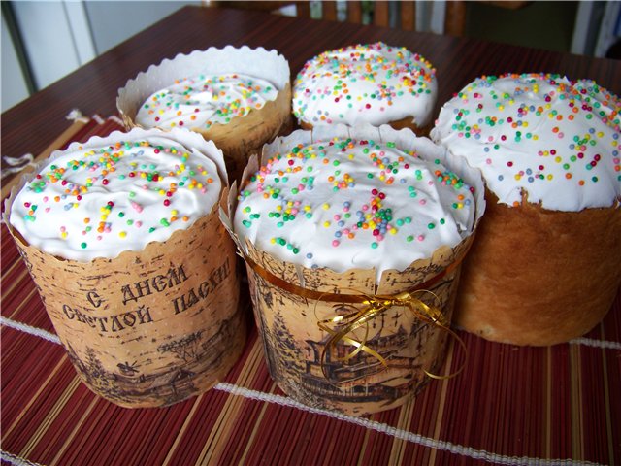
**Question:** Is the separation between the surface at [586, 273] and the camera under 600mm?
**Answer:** yes

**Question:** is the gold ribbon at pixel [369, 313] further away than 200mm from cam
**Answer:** yes

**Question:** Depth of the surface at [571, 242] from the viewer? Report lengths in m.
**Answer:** I'd say 0.421m.

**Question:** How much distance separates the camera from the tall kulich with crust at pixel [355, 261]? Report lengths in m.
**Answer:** The camera is 0.377m from the tall kulich with crust at pixel [355, 261].

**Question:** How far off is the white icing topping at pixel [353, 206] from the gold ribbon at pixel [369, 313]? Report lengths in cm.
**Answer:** I'd say 4.7cm.

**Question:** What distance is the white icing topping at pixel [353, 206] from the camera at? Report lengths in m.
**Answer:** It's about 0.396m away.

